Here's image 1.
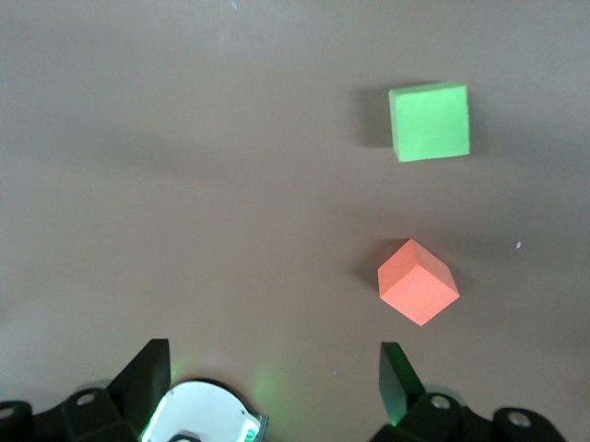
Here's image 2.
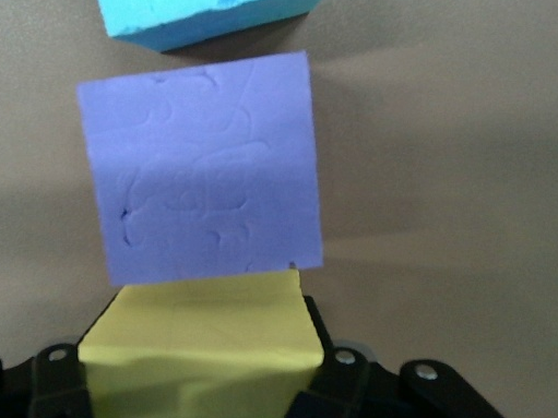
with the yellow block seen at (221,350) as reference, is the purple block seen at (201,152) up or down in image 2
up
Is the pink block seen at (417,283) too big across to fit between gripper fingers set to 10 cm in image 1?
No
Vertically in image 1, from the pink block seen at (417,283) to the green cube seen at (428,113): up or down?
up
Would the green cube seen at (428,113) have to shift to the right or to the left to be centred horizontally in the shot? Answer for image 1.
left
